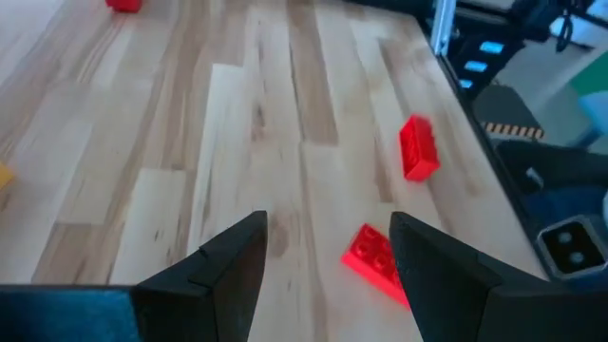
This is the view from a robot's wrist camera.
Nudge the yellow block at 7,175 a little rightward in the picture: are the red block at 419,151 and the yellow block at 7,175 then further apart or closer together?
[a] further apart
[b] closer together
[b] closer together

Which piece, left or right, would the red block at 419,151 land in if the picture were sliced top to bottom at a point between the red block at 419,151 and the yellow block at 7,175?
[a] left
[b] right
[b] right

